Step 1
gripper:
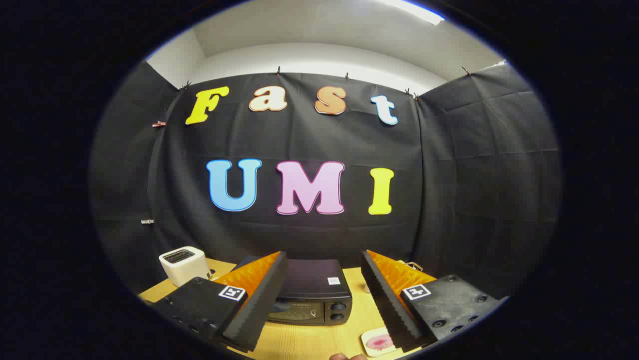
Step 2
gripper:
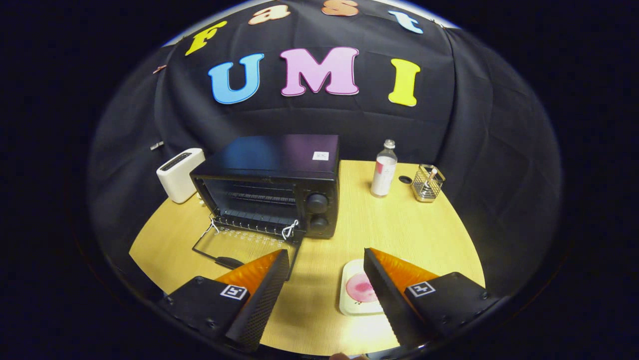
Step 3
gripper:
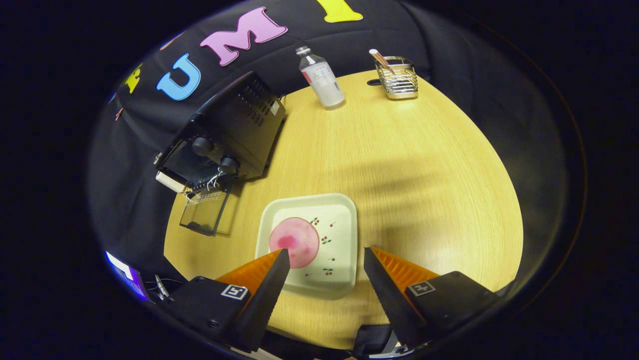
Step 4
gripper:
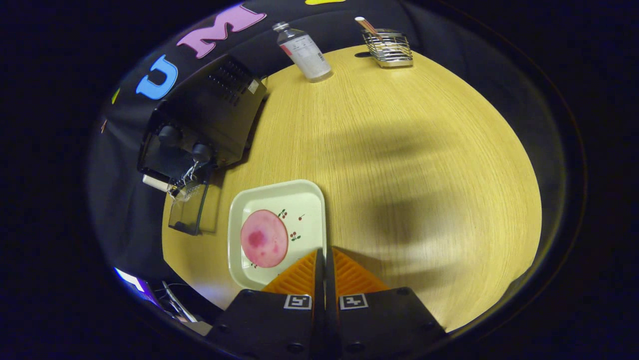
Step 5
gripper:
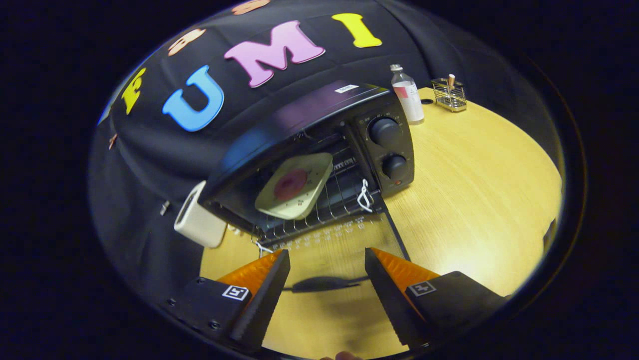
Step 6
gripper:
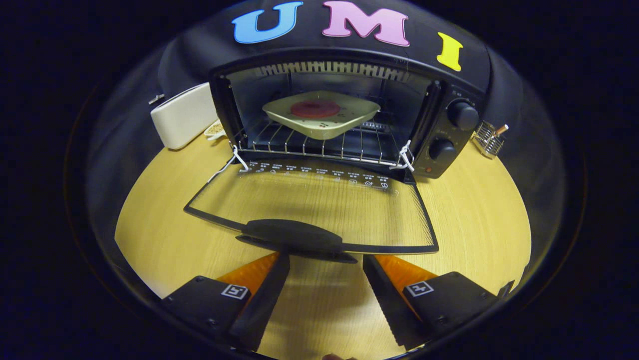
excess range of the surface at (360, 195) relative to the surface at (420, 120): 2.9 in
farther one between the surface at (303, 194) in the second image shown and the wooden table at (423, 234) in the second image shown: the wooden table at (423, 234) in the second image shown
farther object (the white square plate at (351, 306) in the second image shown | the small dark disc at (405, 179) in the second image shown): the small dark disc
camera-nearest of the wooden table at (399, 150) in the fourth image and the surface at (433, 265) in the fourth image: the surface at (433, 265) in the fourth image
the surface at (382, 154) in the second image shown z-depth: 17.4 in
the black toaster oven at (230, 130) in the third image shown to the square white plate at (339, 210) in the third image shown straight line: 9.4 in
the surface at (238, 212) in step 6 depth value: 7.9 in
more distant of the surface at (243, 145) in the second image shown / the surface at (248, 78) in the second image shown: the surface at (248, 78) in the second image shown
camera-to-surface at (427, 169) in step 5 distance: 10.8 in
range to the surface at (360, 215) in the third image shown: 8.4 in
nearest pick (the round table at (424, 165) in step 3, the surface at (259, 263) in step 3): the surface at (259, 263) in step 3
